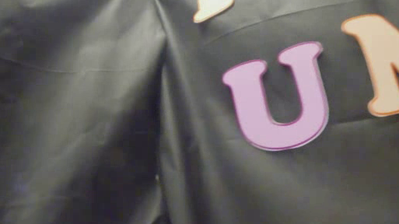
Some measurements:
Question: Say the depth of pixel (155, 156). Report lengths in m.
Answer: 0.799

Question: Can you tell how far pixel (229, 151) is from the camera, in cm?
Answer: 75.6

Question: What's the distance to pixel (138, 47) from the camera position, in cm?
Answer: 92.1

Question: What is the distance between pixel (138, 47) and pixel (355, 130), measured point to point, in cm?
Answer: 81.1

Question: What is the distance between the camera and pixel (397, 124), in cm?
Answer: 48.5

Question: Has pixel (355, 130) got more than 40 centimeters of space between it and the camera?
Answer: Yes.

